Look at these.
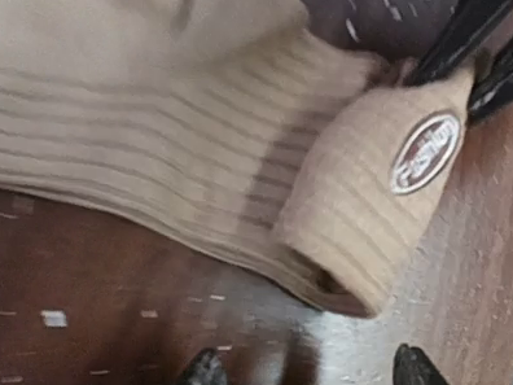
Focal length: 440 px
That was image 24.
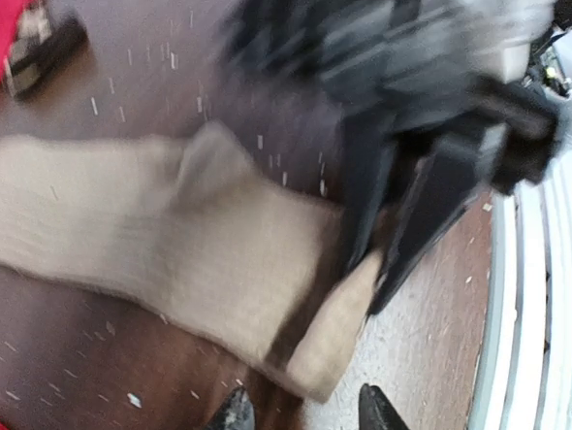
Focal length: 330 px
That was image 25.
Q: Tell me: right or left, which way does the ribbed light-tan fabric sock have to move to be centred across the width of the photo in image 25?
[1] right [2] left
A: [1]
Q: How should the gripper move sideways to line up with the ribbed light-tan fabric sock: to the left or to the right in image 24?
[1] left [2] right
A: [1]
